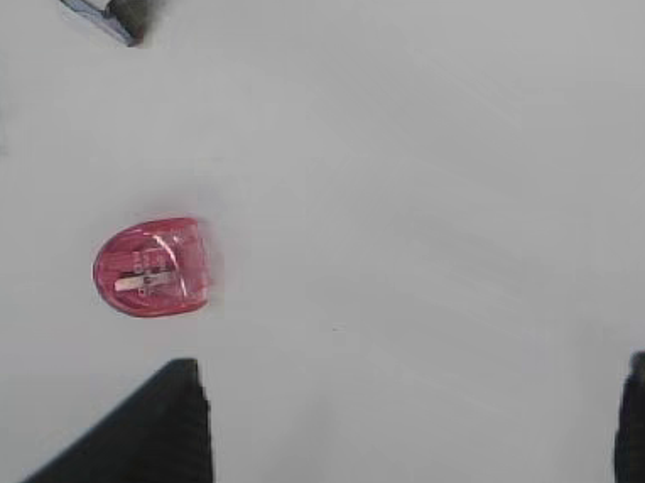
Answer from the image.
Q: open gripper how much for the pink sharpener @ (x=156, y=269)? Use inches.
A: Around 1.7 inches across.
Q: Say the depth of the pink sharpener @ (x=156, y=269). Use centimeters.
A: Depth: 32.0 centimeters.
